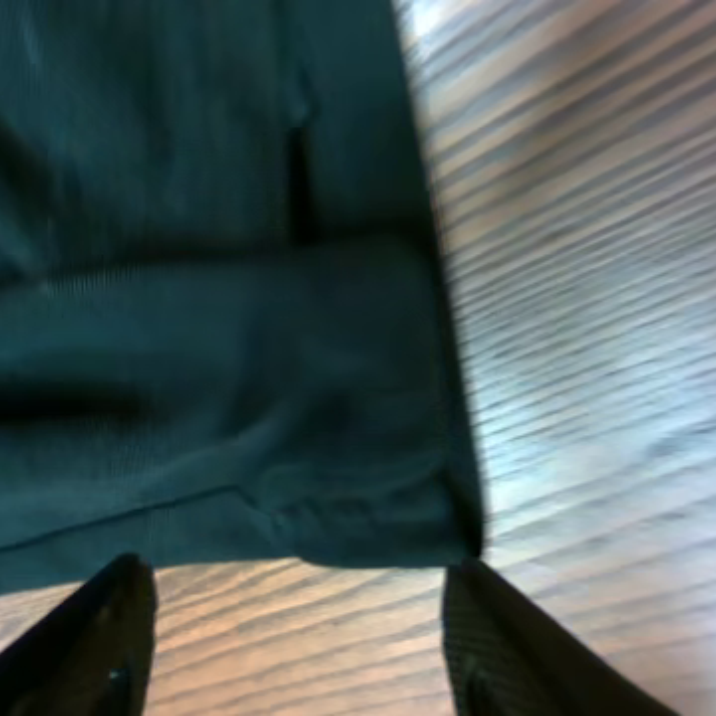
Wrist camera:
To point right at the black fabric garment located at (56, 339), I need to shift 60 mm left and 9 mm up.
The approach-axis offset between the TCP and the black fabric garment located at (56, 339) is 74 mm.
